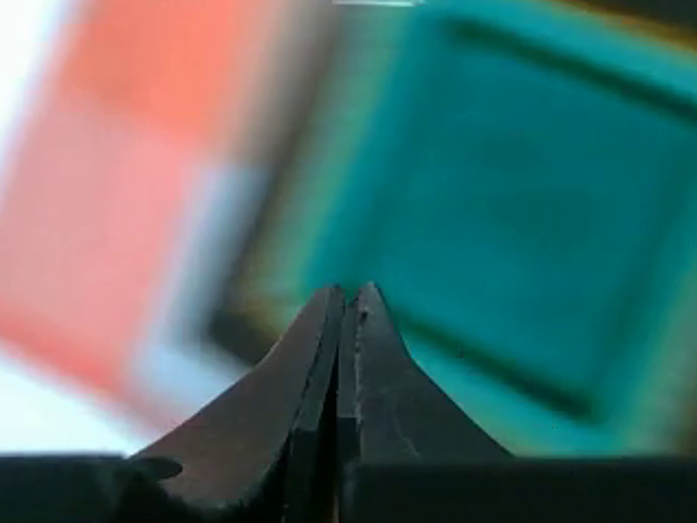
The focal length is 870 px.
Query: Distance of pixel 49,23 from the lens in millimeters?
Result: Estimated at 431 mm.
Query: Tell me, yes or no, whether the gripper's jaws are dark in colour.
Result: Yes, they're dark.
Query: Along the viewing direction, how far away is pixel 75,110 in millimeters?
Result: The depth is 420 mm.
Query: How far does the camera sit from the spot at 574,183 in millimeters?
Result: Looks like 323 mm.
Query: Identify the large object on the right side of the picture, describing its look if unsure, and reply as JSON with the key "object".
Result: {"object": "blurry teal square item with a raised rim, possibly a tray or lid"}
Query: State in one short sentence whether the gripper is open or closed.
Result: The gripper is closed, or very nearly so.
